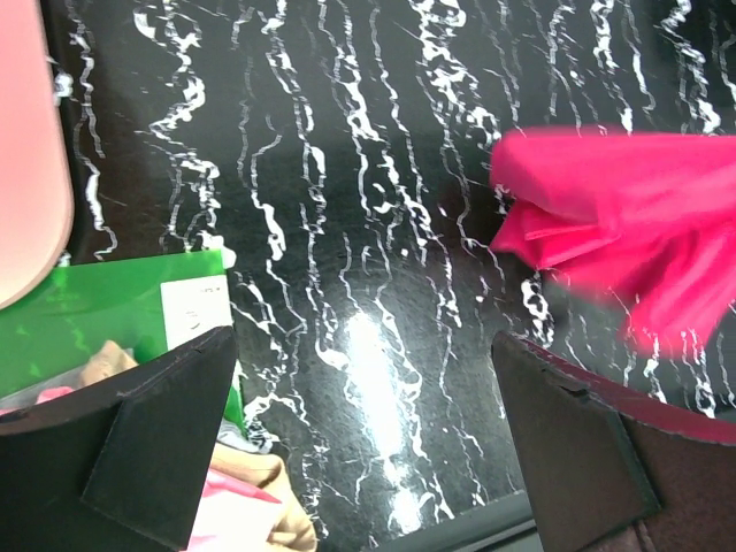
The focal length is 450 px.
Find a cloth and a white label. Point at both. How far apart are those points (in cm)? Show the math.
Cloth: pixel (629, 221), depth ≈ 26.7 cm
White label: pixel (198, 301), depth ≈ 37.6 cm
Difference in the image plane ≈ 30.5 cm
Depth difference = 37.6 − 26.7 = 10.9 cm
Total distance = √(difference in the image plane² + depth difference²) = √(30.5² + 10.9²) = 32.4 cm
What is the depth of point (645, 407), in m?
0.083
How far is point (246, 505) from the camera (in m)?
0.306
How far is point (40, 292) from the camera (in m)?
0.359
